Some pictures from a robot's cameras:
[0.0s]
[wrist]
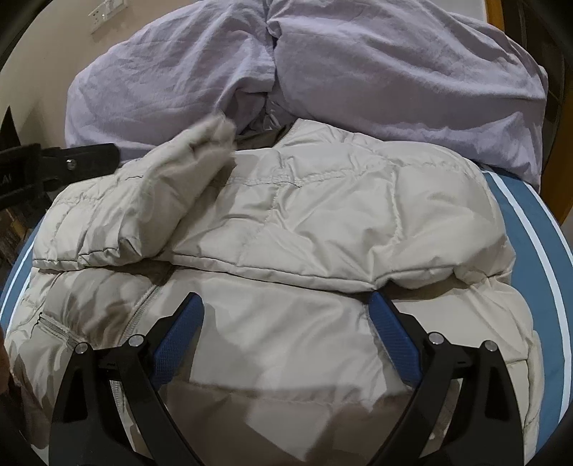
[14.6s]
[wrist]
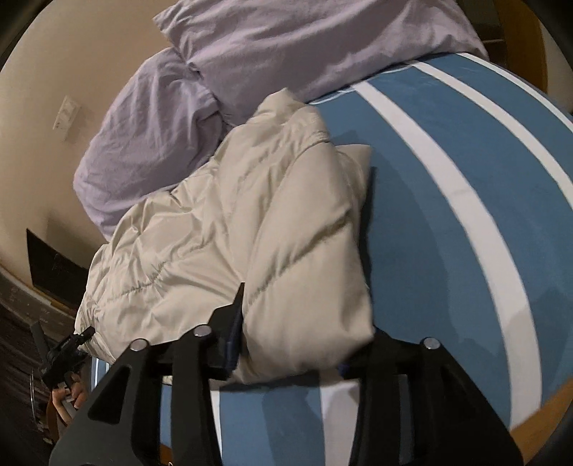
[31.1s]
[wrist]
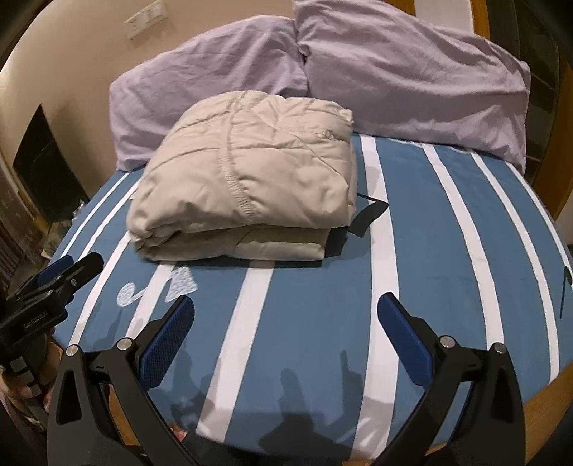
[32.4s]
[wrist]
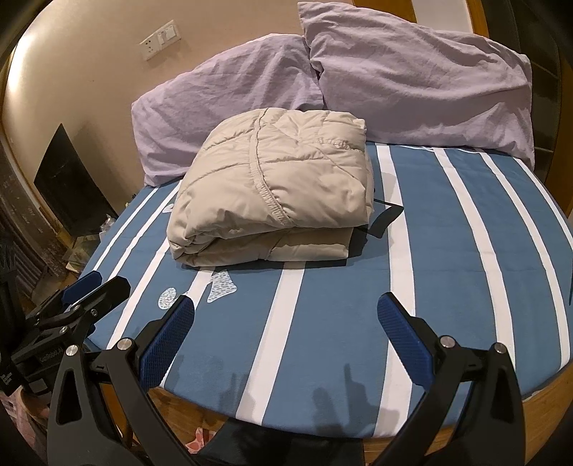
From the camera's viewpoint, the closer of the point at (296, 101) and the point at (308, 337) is the point at (308, 337).
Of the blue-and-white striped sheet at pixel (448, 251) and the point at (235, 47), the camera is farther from the point at (235, 47).
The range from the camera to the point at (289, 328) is 21.7cm.
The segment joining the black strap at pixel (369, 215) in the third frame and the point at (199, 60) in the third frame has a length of 49.2cm.
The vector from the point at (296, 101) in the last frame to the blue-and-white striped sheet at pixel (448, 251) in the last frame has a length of 42.4cm.
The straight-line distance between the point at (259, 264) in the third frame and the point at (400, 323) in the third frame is 17.7cm.
